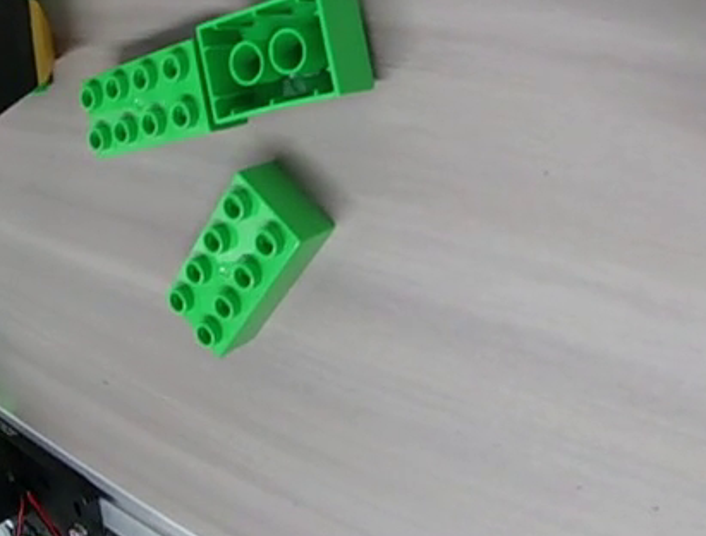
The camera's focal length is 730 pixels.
Of the spot at 624,95 and the spot at 272,375, the one in front from the camera's view is the spot at 624,95.
The distance between the lens and the spot at 188,73 is 22.4 centimetres.
From where the picture was taken, the spot at 12,30 is about 24.4 centimetres away.
The spot at 172,205 lies at a distance from the spot at 624,95 of about 17.2 centimetres.
The estimated depth of the spot at 23,212 from the camera is 33.6 centimetres.
Of the two, the spot at 172,205 and the spot at 95,368, the farther is the spot at 95,368.
Going straight from the spot at 188,73 to the spot at 272,375 covers 11.4 centimetres.
